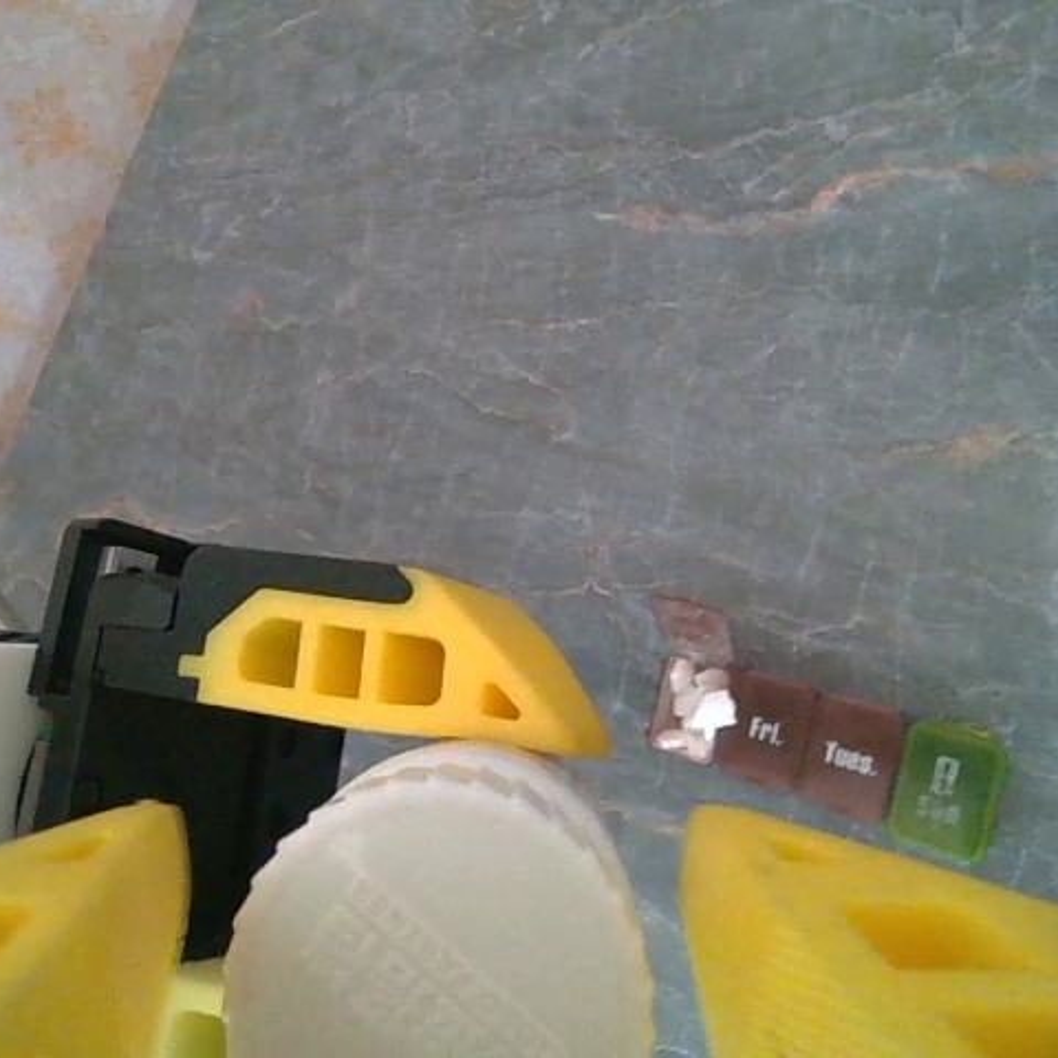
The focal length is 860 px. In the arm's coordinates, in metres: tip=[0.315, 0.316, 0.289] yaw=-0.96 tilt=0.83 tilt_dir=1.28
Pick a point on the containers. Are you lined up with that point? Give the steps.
Containers: pixel (821, 761)
Where the gripper would land if it went straight down: (435, 845)
Offset right in the image ≈ -0.006 m, ignoring height (the point only appears right of the landing spot because of the viewpoint)
Offset up in the image ≈ -0.013 m, ignoring height (the point only appears above the landing spot because of the viewpoint)
Image right, in the arm's axes = (cos(yaw), sin(yaw)) = (cos(-0.96), sin(-0.96)) = (0.574, -0.819)
Image up, in the arm's axes = (-sin(yaw), cos(yaw)) = (0.819, 0.574)
Move = offset right * image right + offset up * image up = -0.006 * (0.574, -0.819) + (-0.013) * (0.819, 0.574) = (-0.014, -0.003) m
Goal = tip + move = (0.315, 0.316) + (-0.014, -0.003) = (0.301, 0.313) m
Length of the move = sqrt((-0.014)^2 + (-0.003)^2) = 0.014 m
Lined up (within 0.02 m)? 0.014 < 0.02, so yes
